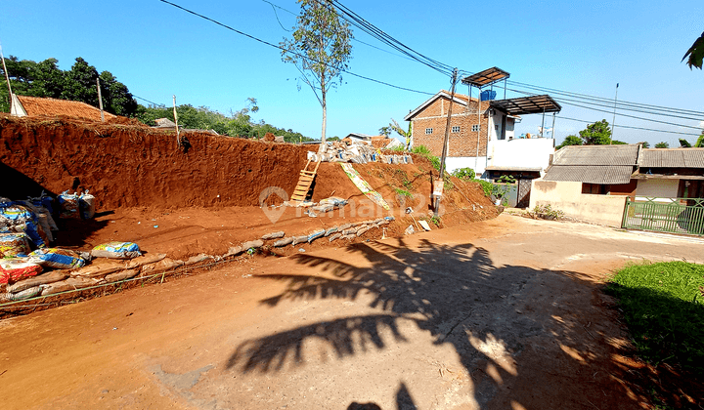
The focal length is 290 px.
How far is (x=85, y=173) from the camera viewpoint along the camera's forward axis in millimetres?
7270

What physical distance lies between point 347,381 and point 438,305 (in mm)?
2442

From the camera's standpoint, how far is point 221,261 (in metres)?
6.34

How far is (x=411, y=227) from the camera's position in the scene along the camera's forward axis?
35.7 ft

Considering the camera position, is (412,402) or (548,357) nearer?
(412,402)

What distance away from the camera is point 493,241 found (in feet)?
33.6

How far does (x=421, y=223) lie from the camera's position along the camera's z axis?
37.4 ft

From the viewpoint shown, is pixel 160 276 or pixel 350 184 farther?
pixel 350 184

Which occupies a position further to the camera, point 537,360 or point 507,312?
point 507,312

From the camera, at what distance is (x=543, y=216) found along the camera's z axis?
615 inches

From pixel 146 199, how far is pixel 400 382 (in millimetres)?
8230

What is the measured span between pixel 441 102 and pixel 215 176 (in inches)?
846

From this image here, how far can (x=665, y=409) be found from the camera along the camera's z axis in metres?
2.72

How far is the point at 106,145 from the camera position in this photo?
758 cm

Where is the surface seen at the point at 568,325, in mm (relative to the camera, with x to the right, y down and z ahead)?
(3290, 1834, 4422)

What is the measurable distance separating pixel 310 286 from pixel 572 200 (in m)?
15.6

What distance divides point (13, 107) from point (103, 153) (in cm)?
1526

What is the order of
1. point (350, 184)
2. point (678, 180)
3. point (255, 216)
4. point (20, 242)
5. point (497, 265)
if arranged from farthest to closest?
point (678, 180) → point (350, 184) → point (255, 216) → point (497, 265) → point (20, 242)

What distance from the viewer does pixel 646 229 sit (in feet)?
42.2

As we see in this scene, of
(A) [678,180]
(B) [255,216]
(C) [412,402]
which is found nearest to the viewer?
(C) [412,402]

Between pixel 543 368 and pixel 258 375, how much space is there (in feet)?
10.8

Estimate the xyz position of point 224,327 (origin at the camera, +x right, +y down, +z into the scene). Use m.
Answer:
(-1.80, 1.74, 4.12)

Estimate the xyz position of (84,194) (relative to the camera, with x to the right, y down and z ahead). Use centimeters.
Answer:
(-631, -24, 687)
